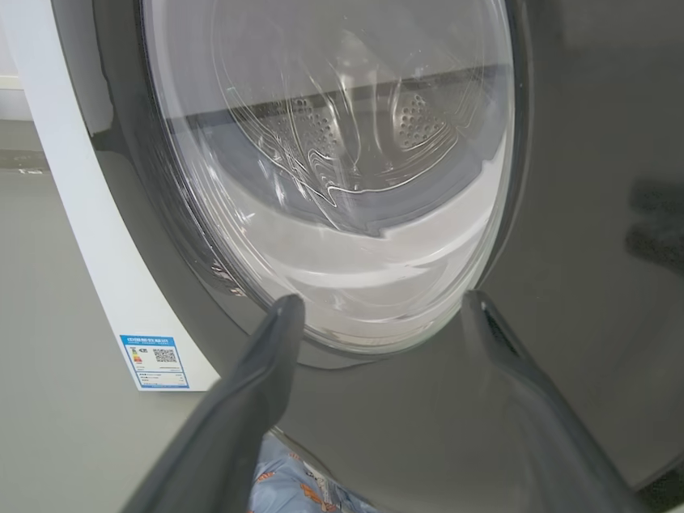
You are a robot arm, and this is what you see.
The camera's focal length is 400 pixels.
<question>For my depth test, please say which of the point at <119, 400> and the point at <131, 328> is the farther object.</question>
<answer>the point at <119, 400></answer>
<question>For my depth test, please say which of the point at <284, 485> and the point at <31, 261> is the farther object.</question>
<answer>the point at <31, 261></answer>
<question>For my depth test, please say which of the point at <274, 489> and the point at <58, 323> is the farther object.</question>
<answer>the point at <58, 323></answer>
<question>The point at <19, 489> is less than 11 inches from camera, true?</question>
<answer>nope</answer>
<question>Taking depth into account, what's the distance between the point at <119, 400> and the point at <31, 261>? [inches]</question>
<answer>17.8 inches</answer>
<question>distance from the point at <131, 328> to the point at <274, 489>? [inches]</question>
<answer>10.2 inches</answer>
